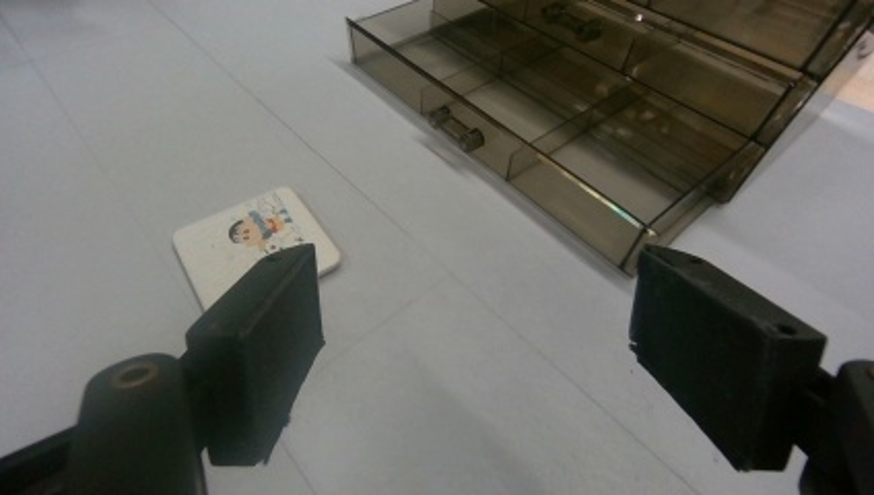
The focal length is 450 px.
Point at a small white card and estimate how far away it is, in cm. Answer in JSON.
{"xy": [269, 223], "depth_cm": 20.1}
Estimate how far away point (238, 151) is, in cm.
24.1
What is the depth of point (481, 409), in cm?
16.0
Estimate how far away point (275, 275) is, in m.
0.081
